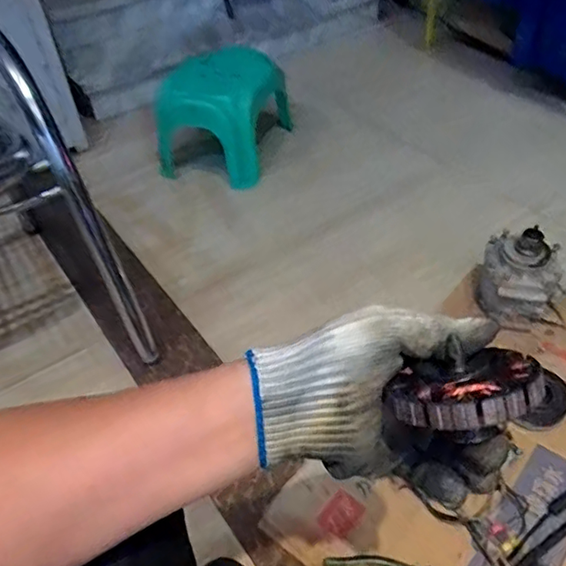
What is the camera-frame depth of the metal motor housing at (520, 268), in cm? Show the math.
Edges: (535, 225), (535, 321)
Physical size across the view: about 17.8 cm
Size in the image = 321 - 225 = 96 px
Focal length: about 560 px
Distance = focal length * physical size / size in the image = 560 * 17.8 / 96 = 103.8 cm
